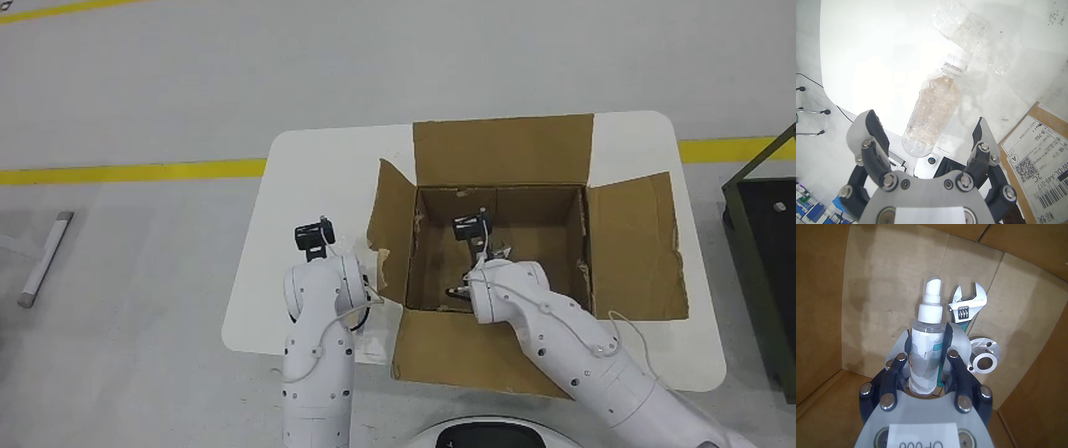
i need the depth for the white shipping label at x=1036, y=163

4.6 in

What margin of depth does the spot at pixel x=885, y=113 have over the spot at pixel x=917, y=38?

3.1 in

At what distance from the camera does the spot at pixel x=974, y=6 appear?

5.1 in

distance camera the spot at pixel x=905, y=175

2.5 in

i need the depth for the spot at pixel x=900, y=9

6.0 in

